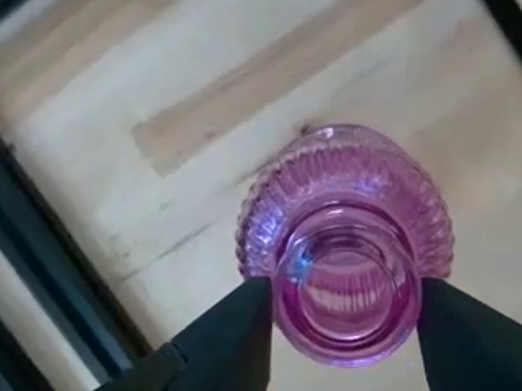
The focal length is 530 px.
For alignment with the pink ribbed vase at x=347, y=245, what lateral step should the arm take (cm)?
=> I'd say 0.2cm to the left.
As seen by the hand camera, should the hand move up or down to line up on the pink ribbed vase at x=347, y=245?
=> Move up in the image.
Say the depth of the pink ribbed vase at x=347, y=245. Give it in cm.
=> Around 9.7cm.
